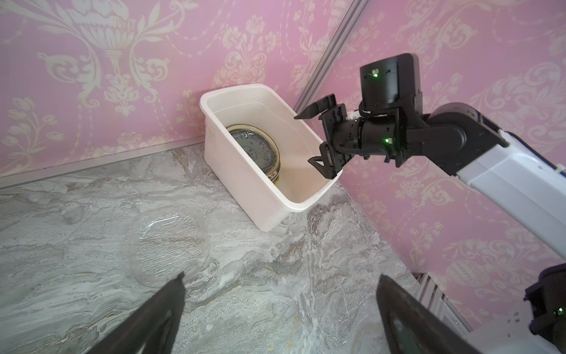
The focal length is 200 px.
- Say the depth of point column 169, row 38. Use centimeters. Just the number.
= 37.5
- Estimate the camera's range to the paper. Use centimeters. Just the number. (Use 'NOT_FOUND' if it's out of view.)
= NOT_FOUND
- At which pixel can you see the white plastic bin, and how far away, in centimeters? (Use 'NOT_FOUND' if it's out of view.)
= column 268, row 211, 43.7 cm
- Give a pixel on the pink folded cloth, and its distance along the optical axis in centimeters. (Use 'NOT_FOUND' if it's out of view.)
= NOT_FOUND
